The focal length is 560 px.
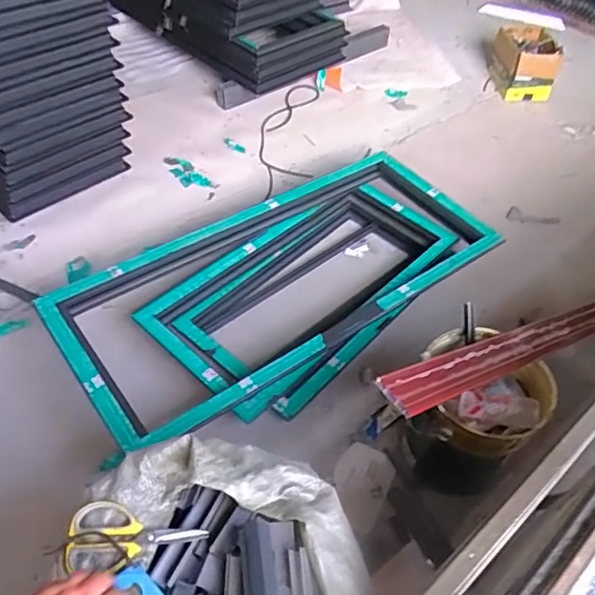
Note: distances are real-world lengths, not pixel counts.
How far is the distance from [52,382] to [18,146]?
2.548 ft

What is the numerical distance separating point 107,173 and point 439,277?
126.7cm

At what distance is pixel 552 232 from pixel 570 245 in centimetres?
8.8

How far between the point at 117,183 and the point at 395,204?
3.567 feet

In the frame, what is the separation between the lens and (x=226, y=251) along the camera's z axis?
1.77 meters

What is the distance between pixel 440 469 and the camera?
1415 mm

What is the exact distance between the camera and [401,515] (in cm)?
140.3

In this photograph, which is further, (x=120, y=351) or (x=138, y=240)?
(x=138, y=240)

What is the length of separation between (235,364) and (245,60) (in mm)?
1455

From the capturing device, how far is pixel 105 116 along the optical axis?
1.94 metres

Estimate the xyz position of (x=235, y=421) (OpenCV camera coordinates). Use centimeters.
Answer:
(-15.5, 30.7, 139.2)

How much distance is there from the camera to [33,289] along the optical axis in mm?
1906

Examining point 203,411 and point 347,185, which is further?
point 347,185

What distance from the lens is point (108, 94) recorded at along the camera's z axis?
191.2 cm

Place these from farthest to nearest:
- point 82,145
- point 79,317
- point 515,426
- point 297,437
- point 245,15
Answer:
point 245,15
point 82,145
point 79,317
point 297,437
point 515,426

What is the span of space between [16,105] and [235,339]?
3.155ft

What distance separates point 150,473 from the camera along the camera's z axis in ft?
2.49

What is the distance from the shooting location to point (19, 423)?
153.7 cm

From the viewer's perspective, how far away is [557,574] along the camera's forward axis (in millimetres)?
639

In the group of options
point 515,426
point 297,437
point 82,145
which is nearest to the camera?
point 515,426

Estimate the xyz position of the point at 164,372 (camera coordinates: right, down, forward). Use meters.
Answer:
(-0.396, 0.225, 1.668)

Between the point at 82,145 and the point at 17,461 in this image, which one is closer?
the point at 17,461

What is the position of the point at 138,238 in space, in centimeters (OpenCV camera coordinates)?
(-58.3, -21.8, 205.3)
